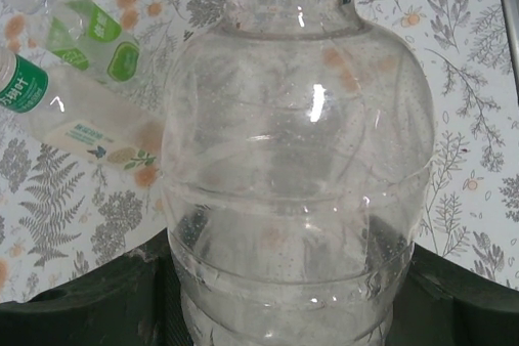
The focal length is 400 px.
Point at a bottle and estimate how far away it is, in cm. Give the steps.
Location: (68, 111)
Opposite edges: (40, 140), (69, 67)
Span in pixels = sqrt((69 - 40)^2 + (140 - 67)^2) = 79 px
Actual span: about 6.6 cm
Depth = focal length * actual span / span in pixels = 400 * 6.6 / 79 = 33.4 cm
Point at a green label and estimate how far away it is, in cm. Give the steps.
Location: (25, 90)
Opposite edges: (10, 108), (36, 66)
Span in pixels = sqrt((36 - 10)^2 + (108 - 66)^2) = 49 px
Actual span: about 3.8 cm
Depth = focal length * actual span / span in pixels = 400 * 3.8 / 49 = 31.0 cm
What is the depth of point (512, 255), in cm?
31.0
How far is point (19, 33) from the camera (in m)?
0.58
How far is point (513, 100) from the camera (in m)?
0.34
